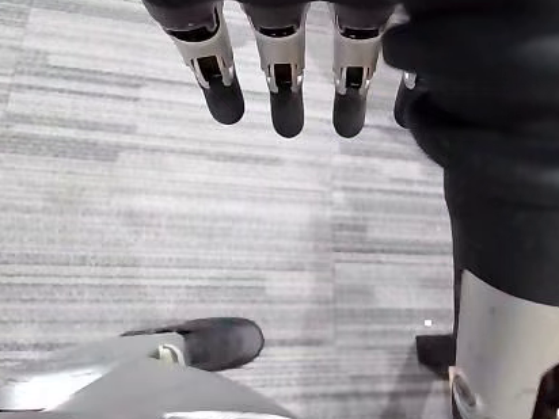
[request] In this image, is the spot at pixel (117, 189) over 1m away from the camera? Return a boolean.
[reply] False
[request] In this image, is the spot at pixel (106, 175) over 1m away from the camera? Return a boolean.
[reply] False
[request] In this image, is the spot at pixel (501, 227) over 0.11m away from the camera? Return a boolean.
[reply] False
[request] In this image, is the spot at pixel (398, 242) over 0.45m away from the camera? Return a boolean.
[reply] True
